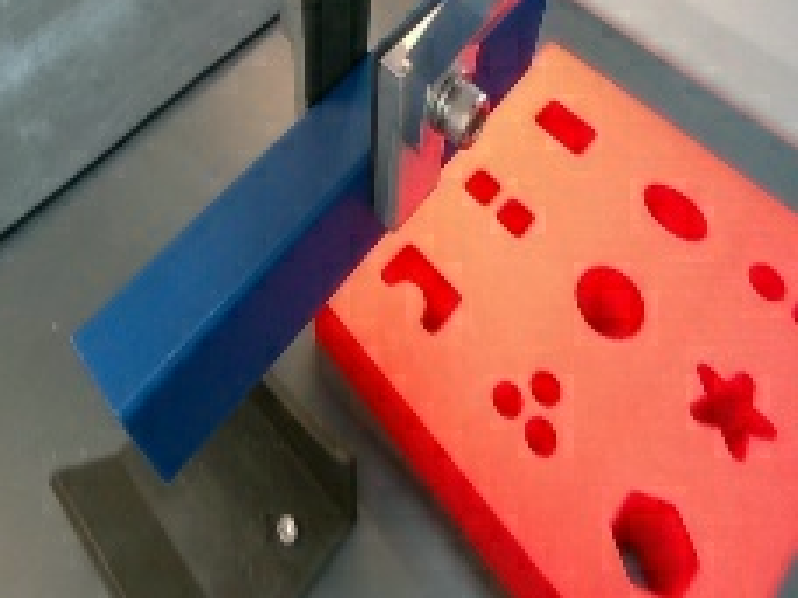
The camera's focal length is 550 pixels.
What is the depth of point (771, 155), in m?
0.40
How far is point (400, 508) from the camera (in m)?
0.30
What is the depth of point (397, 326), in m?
0.29
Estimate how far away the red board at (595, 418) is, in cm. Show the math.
Actual span ≈ 23.3 cm
Endpoints: (481, 551), (778, 207)
Span in pixels = √((778 − 481)² + (551 − 207)²) = 454 px
Depth = focal length × actual span / span in pixels = 550 × 23.3 / 454 = 28.2 cm
